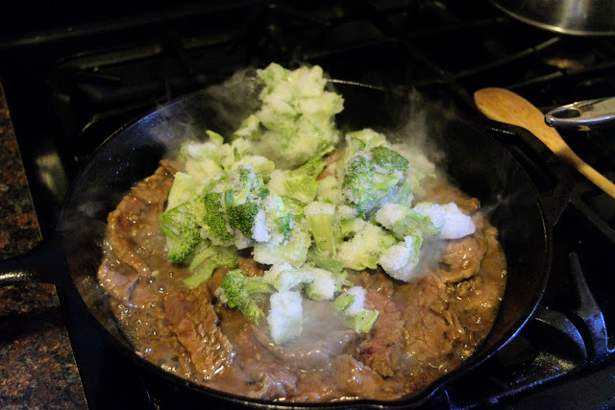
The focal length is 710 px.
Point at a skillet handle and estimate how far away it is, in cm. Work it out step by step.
Pixel: (538, 168)
Endpoints: (494, 121), (565, 206)
Size in the image = √((565 − 494)² + (206 − 121)²) = 111 px
Real size ≈ 7.0 cm
Depth = focal length × real size ÷ size in the image = 710 × 7.0 ÷ 111 = 44.8 cm
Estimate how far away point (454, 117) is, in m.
0.479
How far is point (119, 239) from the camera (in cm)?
44.4
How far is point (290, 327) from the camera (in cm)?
39.2
